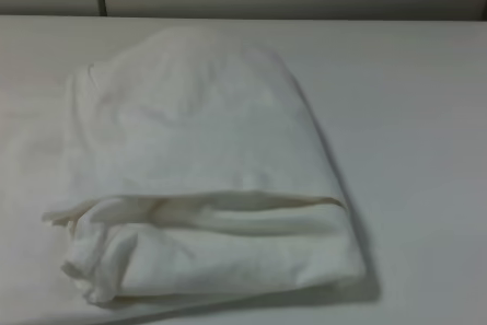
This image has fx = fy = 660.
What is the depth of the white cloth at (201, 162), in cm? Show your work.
Actual size ≈ 20.3 cm
Opposite edges: (62, 182), (322, 146)
Size in the image = √((322 - 62)² + (182 - 146)²) = 262 px
Distance from the camera = focal length · actual size / size in the image = 660 · 20.3 / 262 = 51.1 cm
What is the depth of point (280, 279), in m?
0.440
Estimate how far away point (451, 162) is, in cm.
52.7
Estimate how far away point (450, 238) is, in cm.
47.4
